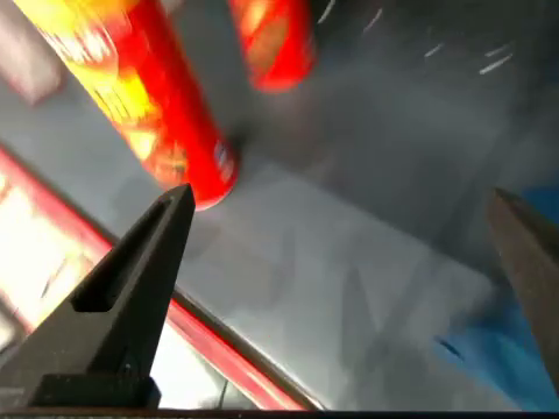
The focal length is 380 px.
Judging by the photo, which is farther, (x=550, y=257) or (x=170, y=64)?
(x=170, y=64)

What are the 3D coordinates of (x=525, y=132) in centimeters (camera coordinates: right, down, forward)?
(21.0, -6.6, 30.4)

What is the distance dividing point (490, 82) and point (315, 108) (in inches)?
6.43

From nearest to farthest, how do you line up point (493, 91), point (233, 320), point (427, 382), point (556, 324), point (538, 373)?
point (556, 324) → point (538, 373) → point (427, 382) → point (233, 320) → point (493, 91)

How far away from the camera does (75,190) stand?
36.5cm

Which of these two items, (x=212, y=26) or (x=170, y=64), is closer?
(x=170, y=64)

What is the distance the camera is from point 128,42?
0.707 ft

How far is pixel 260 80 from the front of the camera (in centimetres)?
38.4

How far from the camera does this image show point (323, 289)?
0.917 feet

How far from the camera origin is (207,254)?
31.1 centimetres

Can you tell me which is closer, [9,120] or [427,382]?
[427,382]

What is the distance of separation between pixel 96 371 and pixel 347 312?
220 mm

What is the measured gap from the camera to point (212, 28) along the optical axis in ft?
1.438

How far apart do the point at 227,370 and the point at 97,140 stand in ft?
0.842

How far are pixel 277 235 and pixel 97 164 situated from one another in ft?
0.633

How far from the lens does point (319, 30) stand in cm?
40.4

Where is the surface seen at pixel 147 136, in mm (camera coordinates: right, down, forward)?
(-89, -49, 267)

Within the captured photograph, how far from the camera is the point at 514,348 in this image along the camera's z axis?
213mm

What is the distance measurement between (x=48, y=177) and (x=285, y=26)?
263 mm

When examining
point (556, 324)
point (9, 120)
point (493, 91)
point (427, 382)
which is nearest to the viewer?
point (556, 324)

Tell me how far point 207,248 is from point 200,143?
84mm

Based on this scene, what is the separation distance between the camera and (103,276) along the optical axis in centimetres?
8.7

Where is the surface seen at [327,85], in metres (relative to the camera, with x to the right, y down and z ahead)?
(0.048, -0.123, 0.373)
